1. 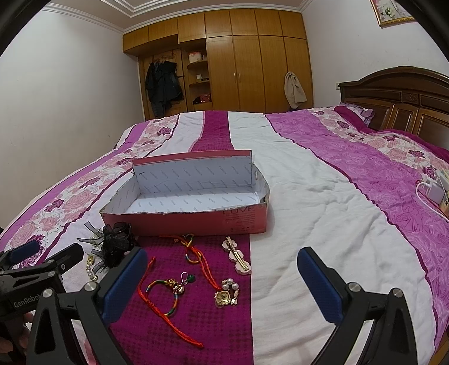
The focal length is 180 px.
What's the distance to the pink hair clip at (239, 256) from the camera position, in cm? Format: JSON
{"answer_cm": 20.7}
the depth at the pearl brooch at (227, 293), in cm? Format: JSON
{"answer_cm": 16.5}
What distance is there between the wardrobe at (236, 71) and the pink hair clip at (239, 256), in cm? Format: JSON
{"answer_cm": 268.9}
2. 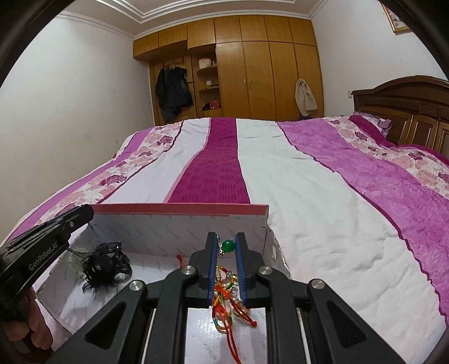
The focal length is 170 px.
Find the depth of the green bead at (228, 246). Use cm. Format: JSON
{"answer_cm": 11.3}
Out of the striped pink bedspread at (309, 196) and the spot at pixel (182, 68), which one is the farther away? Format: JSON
{"answer": "spot at pixel (182, 68)"}
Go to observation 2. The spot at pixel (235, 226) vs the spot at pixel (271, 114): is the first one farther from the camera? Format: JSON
{"answer": false}
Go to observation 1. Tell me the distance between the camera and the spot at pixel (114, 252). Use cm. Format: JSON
{"answer_cm": 19.6}
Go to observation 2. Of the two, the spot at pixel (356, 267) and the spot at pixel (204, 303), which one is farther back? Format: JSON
{"answer": "spot at pixel (356, 267)"}
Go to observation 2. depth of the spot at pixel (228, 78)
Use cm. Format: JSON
{"answer_cm": 201.9}
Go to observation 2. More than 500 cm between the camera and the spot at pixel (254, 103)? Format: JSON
{"answer": false}
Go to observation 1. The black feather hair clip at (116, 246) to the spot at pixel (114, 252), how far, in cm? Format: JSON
{"answer_cm": 1.0}
